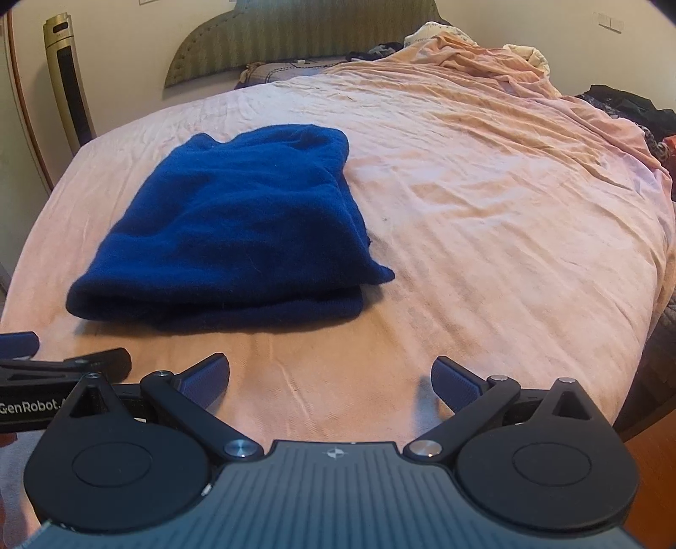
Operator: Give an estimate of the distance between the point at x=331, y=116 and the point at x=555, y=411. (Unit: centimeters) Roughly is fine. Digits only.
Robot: 50
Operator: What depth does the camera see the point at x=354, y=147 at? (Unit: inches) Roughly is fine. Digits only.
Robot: 14
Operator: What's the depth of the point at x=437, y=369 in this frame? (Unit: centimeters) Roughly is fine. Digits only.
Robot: 13
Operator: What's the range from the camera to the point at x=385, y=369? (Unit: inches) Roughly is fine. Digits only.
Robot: 6
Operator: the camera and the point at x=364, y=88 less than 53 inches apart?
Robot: Yes.
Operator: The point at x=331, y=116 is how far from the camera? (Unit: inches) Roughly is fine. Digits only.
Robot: 18
